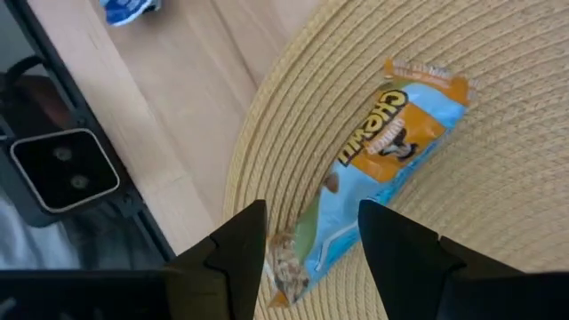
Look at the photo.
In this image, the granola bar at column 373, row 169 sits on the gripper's right.
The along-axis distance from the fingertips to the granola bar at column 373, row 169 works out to 12 millimetres.
